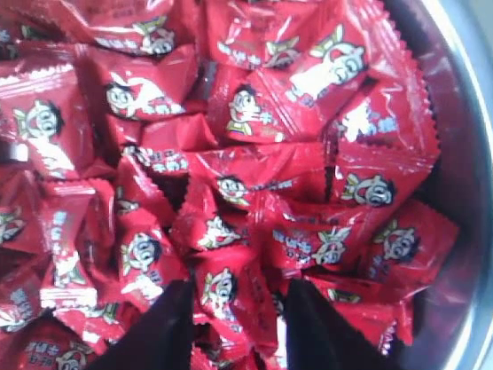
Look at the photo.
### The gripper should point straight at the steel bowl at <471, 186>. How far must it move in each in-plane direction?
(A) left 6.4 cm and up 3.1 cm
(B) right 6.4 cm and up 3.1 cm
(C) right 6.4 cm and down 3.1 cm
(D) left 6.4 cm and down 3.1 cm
B

